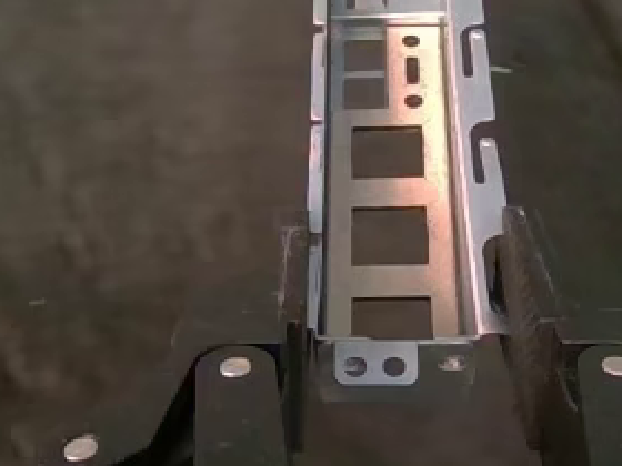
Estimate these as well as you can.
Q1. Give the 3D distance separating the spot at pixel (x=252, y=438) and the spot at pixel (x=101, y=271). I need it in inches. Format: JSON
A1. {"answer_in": 4.2}

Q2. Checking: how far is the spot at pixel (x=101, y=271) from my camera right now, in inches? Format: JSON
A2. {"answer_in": 8.1}

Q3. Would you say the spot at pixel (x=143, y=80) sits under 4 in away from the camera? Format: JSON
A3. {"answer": false}

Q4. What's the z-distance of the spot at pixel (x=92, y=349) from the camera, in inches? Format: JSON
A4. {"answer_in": 7.7}

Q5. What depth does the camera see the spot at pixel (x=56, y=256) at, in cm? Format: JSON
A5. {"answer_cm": 20.4}

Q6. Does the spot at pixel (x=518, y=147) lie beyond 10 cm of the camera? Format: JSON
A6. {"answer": true}

